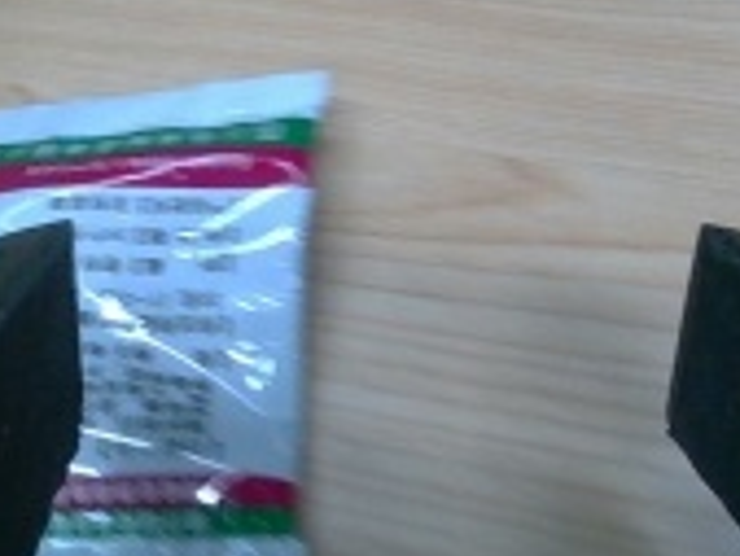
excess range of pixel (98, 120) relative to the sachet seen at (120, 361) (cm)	2.4
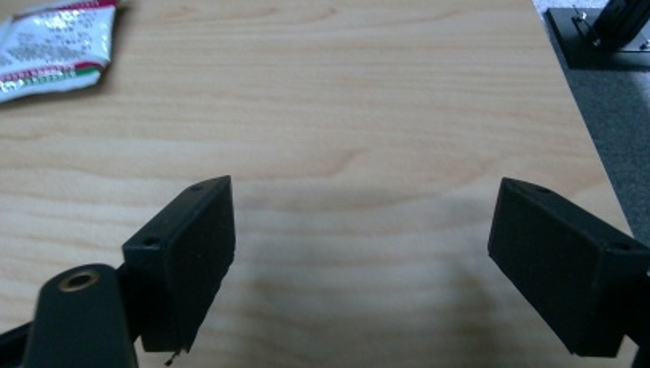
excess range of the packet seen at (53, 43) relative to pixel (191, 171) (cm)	3.3
